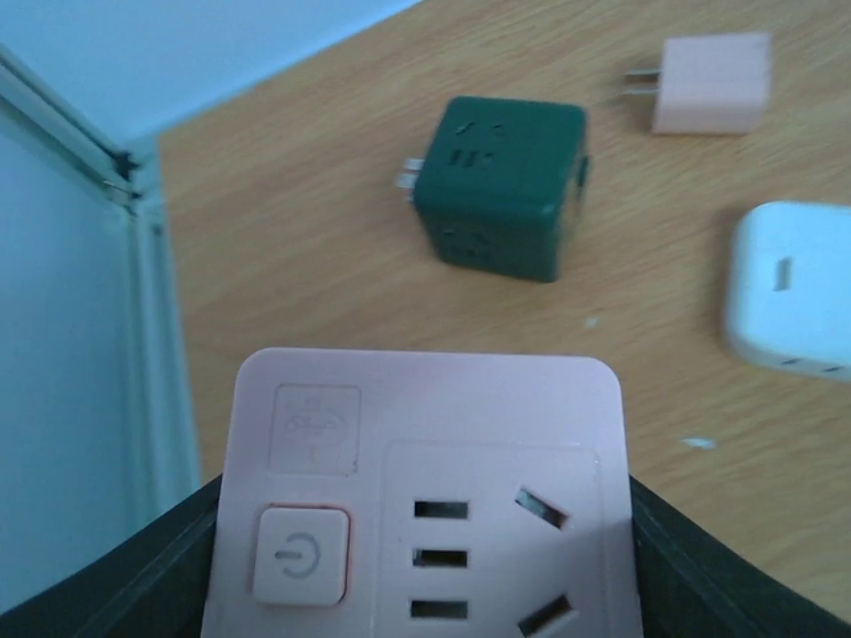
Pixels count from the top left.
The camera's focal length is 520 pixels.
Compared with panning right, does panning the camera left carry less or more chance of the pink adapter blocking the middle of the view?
less

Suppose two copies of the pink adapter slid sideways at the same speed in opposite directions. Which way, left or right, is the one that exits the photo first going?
right

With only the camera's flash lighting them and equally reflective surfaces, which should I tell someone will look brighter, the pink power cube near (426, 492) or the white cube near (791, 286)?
the pink power cube

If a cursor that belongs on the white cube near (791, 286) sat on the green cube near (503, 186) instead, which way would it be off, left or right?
left

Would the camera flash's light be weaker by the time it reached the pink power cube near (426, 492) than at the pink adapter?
no

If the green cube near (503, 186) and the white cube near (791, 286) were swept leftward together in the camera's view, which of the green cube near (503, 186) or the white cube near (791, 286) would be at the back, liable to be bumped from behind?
the white cube

